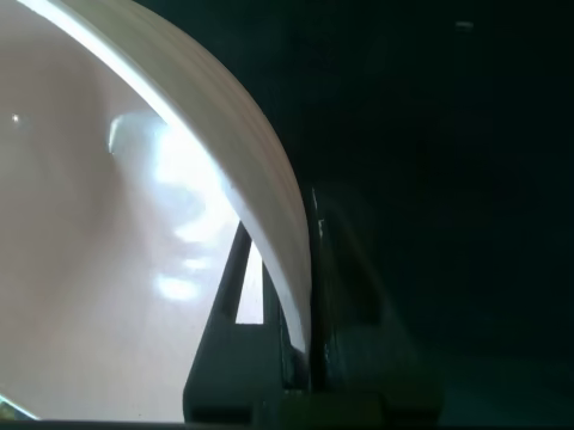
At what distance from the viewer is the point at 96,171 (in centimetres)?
15.9

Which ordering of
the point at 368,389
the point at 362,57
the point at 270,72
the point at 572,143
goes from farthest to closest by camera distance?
the point at 270,72, the point at 362,57, the point at 572,143, the point at 368,389

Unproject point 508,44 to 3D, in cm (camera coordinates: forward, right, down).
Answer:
(14.1, 7.7, -5.9)

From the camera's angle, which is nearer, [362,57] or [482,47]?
[482,47]

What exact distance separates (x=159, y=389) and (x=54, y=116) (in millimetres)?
114

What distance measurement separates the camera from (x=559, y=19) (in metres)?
0.132

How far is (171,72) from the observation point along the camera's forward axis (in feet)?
0.226

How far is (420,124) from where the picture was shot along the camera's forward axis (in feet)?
0.542

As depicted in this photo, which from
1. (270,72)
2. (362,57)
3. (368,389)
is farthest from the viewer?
(270,72)

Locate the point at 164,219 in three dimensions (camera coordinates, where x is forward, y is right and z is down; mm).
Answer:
(161, -52, 2)

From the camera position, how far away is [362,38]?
0.162 metres

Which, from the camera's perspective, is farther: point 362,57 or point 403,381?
point 362,57

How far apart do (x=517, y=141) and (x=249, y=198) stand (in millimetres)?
126

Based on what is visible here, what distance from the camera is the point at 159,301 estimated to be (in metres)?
0.159

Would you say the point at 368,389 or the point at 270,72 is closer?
the point at 368,389

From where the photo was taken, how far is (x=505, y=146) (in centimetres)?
15.4

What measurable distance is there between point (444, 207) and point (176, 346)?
0.128 meters

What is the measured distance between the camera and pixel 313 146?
0.193m

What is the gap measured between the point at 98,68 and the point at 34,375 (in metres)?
0.119

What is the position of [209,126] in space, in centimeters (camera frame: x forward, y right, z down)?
(6.8, -1.4, -1.6)

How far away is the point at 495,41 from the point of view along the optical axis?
0.465ft

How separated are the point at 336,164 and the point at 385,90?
41mm

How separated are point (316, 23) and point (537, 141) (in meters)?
0.099
